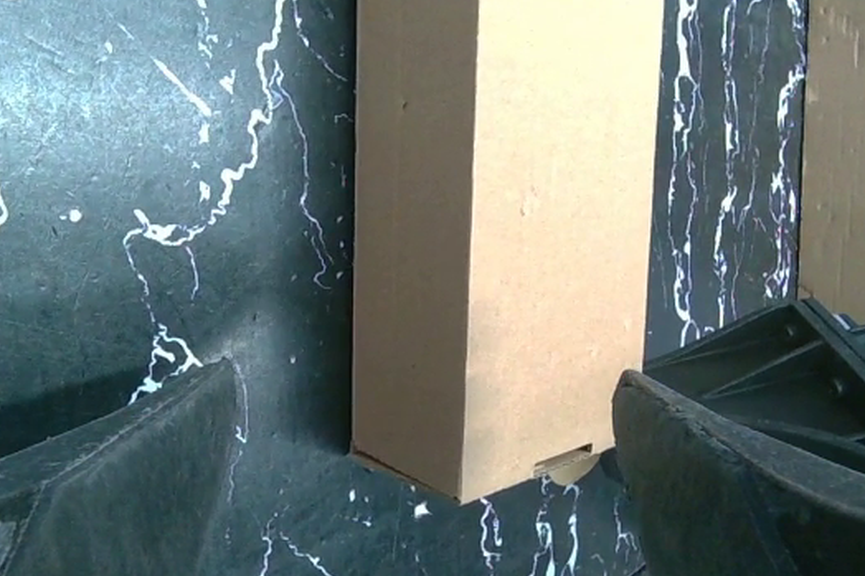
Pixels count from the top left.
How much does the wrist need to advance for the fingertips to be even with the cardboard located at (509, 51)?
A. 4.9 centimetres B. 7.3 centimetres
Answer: B.
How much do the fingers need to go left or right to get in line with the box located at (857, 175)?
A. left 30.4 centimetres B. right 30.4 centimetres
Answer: B.
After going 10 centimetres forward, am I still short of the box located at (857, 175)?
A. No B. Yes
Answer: B.
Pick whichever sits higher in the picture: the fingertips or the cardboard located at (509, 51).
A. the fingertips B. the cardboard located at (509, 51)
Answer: B.
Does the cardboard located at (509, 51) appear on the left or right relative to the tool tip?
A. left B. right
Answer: B.
